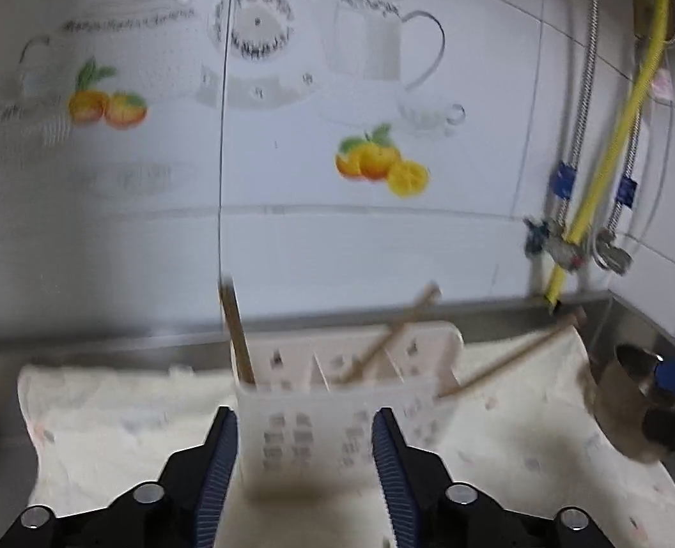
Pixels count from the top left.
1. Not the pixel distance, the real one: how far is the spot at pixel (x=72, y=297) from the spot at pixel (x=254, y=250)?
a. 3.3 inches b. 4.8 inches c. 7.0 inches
c. 7.0 inches
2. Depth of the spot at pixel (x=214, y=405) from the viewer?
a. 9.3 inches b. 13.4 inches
b. 13.4 inches
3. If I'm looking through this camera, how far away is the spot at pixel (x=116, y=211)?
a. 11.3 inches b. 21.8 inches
a. 11.3 inches
